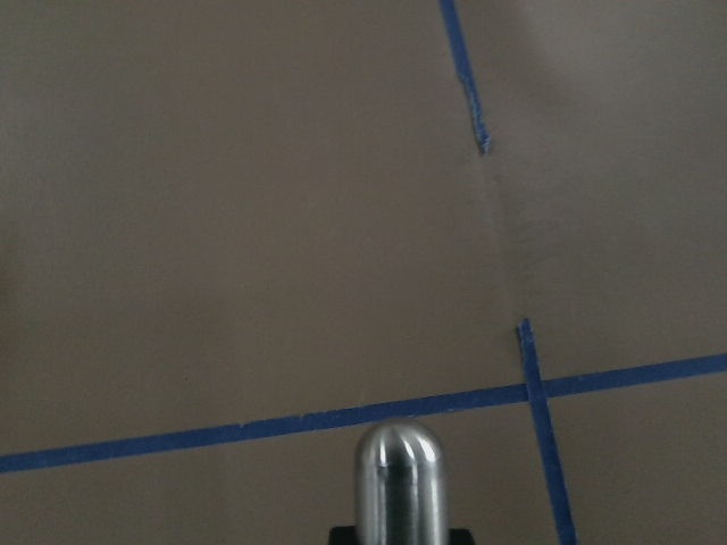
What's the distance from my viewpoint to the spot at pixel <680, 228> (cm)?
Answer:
33.7
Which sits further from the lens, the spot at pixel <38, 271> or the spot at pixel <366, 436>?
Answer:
spot at pixel <38, 271>
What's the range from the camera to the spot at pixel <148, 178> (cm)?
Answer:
36.3
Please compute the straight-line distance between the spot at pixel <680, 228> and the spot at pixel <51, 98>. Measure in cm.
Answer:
44.3
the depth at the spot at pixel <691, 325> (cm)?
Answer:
32.1
